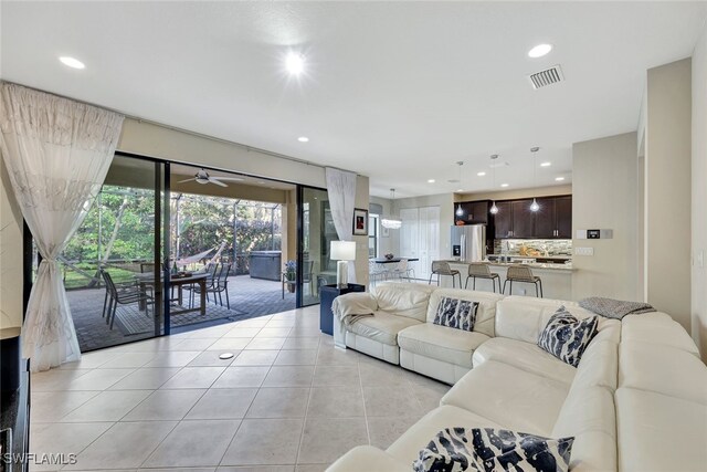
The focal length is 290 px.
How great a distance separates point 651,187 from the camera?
8.02ft

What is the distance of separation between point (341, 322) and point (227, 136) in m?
3.03

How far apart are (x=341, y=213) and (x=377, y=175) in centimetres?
136

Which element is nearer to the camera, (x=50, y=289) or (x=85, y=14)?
(x=85, y=14)

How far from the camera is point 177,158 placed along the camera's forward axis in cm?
383

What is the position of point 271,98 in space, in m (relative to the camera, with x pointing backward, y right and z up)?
(-2.94, -0.85, 1.41)

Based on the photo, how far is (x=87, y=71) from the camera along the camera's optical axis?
8.15ft

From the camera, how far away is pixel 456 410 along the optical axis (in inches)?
61.1

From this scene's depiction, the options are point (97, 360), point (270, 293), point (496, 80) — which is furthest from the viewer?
point (270, 293)

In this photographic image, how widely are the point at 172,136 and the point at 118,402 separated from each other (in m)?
3.08

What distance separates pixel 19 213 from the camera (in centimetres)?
279

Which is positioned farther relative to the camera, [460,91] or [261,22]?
[460,91]

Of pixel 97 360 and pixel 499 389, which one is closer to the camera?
pixel 499 389

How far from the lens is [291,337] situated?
12.6 feet

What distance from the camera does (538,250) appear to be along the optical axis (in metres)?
8.06

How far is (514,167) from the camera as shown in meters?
5.75

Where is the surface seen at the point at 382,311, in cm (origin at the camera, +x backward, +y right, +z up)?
(-367, 38, -96)

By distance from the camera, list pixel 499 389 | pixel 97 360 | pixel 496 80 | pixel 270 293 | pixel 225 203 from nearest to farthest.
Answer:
1. pixel 499 389
2. pixel 496 80
3. pixel 97 360
4. pixel 270 293
5. pixel 225 203

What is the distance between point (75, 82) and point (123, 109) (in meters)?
0.55

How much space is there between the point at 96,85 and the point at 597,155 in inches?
240

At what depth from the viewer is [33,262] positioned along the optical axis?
2914 mm

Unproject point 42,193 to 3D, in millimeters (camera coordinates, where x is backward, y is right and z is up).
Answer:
(-2852, -3104, 419)

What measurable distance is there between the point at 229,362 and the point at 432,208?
769 centimetres
